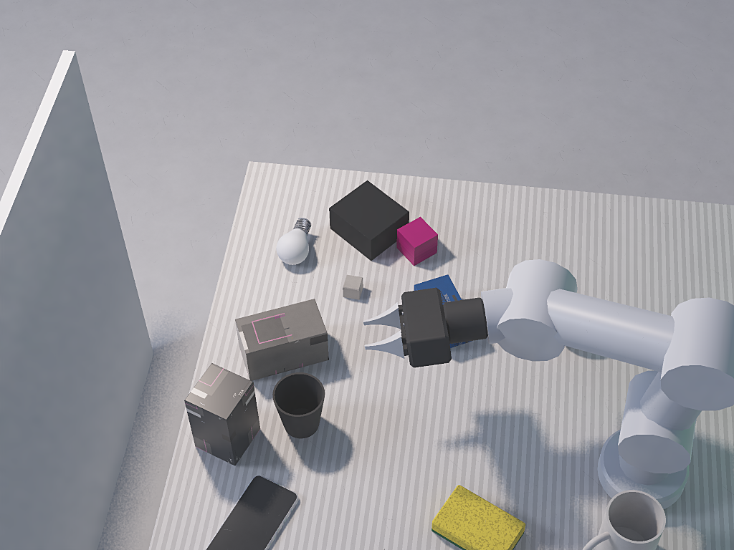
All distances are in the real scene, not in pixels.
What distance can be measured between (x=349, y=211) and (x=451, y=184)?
21.0cm

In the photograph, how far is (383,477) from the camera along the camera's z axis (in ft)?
5.719

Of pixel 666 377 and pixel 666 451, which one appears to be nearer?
pixel 666 377

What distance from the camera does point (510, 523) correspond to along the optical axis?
166.8 cm

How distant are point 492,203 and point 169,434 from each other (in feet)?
2.999

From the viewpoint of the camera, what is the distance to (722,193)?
2.949 meters

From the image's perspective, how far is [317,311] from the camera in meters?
1.832

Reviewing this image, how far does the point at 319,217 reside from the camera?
2044mm

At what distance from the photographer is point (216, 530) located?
1695 mm

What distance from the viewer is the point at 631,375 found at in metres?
1.846

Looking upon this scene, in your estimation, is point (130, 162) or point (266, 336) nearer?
point (266, 336)

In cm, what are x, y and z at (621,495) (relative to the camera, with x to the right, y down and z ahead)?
(33.6, 29.2, 161.1)

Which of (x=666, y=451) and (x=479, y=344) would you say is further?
(x=479, y=344)

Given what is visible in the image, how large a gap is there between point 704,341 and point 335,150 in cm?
171.5

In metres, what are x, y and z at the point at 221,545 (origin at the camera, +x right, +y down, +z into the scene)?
(-0.200, 0.370, 1.672)

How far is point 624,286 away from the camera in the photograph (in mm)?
1949

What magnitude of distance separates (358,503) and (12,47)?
6.750 feet
